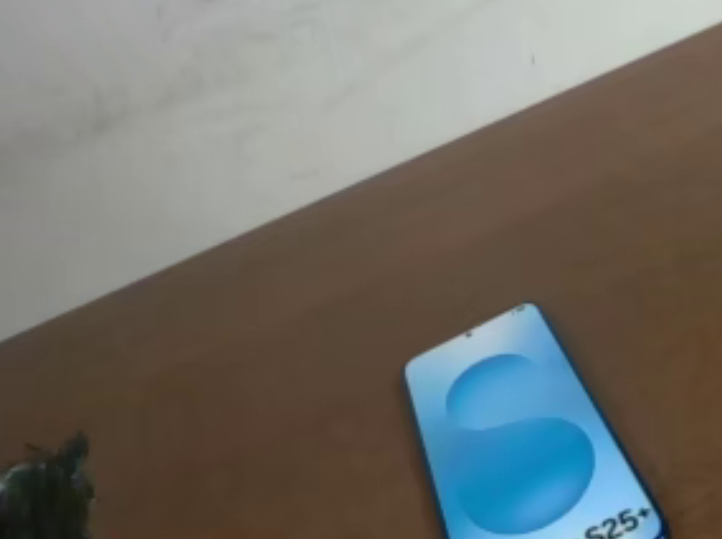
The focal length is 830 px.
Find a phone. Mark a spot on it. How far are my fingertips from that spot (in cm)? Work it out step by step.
Where the fingertips would meet: pixel (474, 507), depth ≈ 9.5 cm
Phone: pixel (545, 504), depth ≈ 30.2 cm
Forward = object depth − fingertip depth = 30.2 − 9.5 = 20.7 cm
Right of the fingertips ≈ 2.4 cm
Down from the fingertips ≈ 7.2 cm
Straight-line distance = √(forward² + right² + down²) = √(20.7² + 2.4² + 7.2²) = 22.0 cm
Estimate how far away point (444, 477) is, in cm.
33.5
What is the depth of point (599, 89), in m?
0.62
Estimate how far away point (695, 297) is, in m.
0.38
